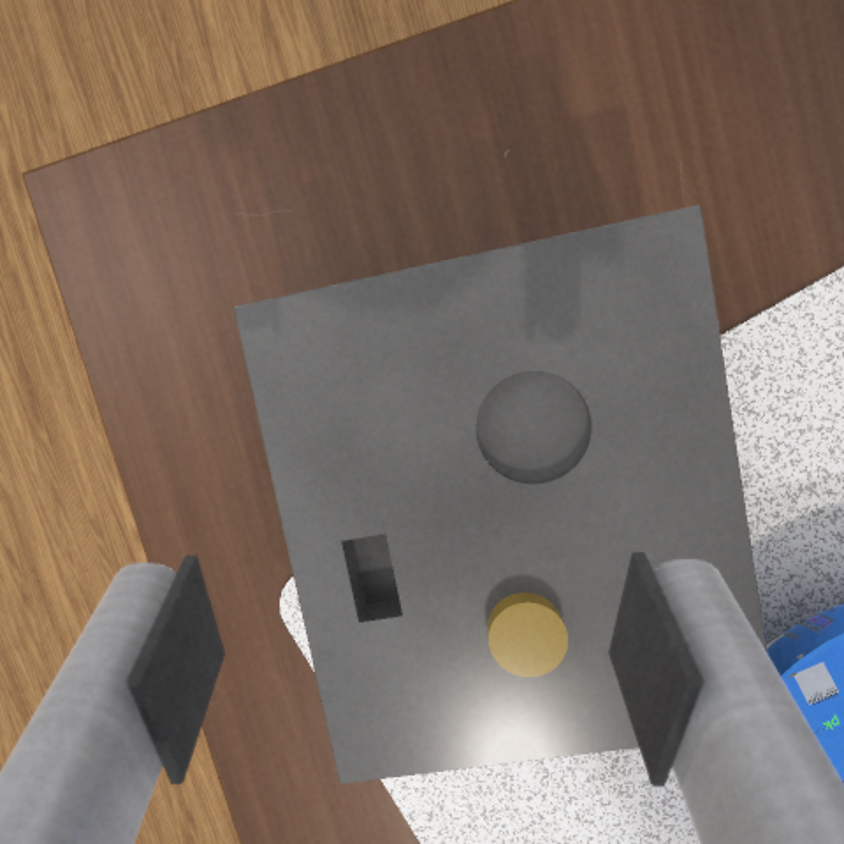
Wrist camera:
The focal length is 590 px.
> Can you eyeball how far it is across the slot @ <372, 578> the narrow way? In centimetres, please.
1.2
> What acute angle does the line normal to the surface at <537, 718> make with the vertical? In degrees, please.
0
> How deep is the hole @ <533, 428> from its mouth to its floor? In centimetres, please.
0.4
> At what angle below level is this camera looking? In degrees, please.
83
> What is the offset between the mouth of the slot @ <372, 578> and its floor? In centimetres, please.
1.3
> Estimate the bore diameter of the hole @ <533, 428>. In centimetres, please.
2.9
